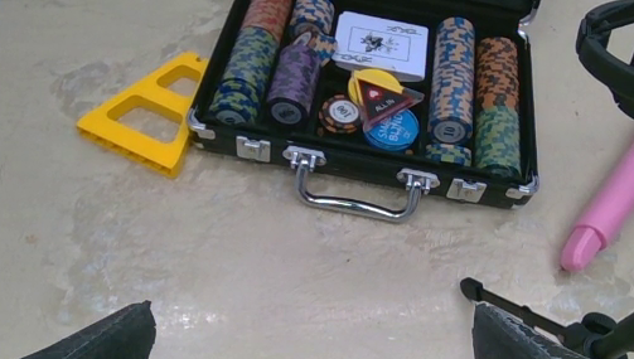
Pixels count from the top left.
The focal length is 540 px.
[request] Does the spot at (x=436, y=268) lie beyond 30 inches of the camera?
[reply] no
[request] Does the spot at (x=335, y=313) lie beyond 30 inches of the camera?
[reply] no
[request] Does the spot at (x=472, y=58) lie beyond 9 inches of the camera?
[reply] yes
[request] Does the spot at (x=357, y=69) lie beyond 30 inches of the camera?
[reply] no
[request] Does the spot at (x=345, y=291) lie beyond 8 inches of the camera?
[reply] yes
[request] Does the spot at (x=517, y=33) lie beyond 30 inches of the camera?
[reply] no
